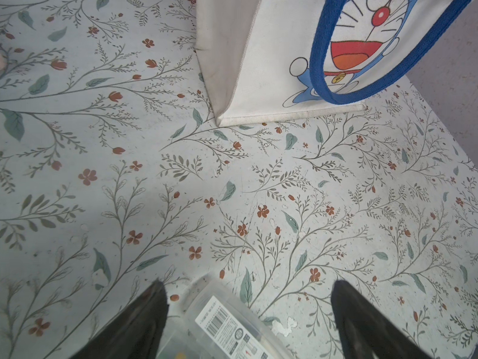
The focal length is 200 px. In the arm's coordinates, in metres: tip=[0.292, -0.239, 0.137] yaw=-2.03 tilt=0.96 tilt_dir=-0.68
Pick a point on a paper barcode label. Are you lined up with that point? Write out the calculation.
Paper barcode label: at (216, 320)
Where the gripper would land if lowered vertically: (219, 286)
Offset right in the picture ≈ -0.001 m
Offset up in the picture ≈ -0.026 m
Picture right, in the arm's axes = (cos(yaw), sin(yaw)) = (cos(-2.03), sin(-2.03)) = (-0.443, -0.896)
Picture up, in the arm's axes = (-sin(yaw), cos(yaw)) = (0.896, -0.443)
Move = offset right * picture right + offset up * picture up = -0.001 * (-0.443, -0.896) + (-0.026) * (0.896, -0.443) = (-0.023, 0.012) m
New position = tip + move = (0.292, -0.239) + (-0.023, 0.012) = (0.269, -0.227) m
Distance to move = sqrt((-0.023)^2 + 0.012^2) = 0.026 m
Lined up (within 0.02 m)? 0.026 >= 0.02, so no
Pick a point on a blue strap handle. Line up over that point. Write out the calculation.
Blue strap handle: at (431, 39)
Where the gripper would land if lowered vertically: (219, 286)
Offset right in the picture ≈ 0.209 m
Offset up in the picture ≈ 0.241 m
Picture right, in the arm's axes = (cos(yaw), sin(yaw)) = (cos(-2.03), sin(-2.03)) = (-0.443, -0.896)
Picture up, in the arm's axes = (-sin(yaw), cos(yaw)) = (0.896, -0.443)
Move = offset right * picture right + offset up * picture up = 0.209 * (-0.443, -0.896) + 0.241 * (0.896, -0.443) = (0.123, -0.294) m
New position = tip + move = (0.292, -0.239) + (0.123, -0.294) = (0.415, -0.533) m
Distance to move = sqrt(0.123^2 + (-0.294)^2) = 0.319 m
Lined up before moving (within 0.02 m)? 0.319 >= 0.02, so no
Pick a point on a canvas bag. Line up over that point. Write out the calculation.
Canvas bag: at (296, 59)
Where the gripper would land if lowered vertically: (219, 286)
Offset right in the picture ≈ 0.055 m
Offset up in the picture ≈ 0.212 m
Picture right, in the arm's axes = (cos(yaw), sin(yaw)) = (cos(-2.03), sin(-2.03)) = (-0.443, -0.896)
Picture up, in the arm's axes = (-sin(yaw), cos(yaw)) = (0.896, -0.443)
Move = offset right * picture right + offset up * picture up = 0.055 * (-0.443, -0.896) + 0.212 * (0.896, -0.443) = (0.166, -0.143) m
New position = tip + move = (0.292, -0.239) + (0.166, -0.143) = (0.458, -0.382) m
Distance to move = sqrt(0.166^2 + (-0.143)^2) = 0.219 m
Lined up before moving (within 0.02 m)? 0.219 >= 0.02, so no
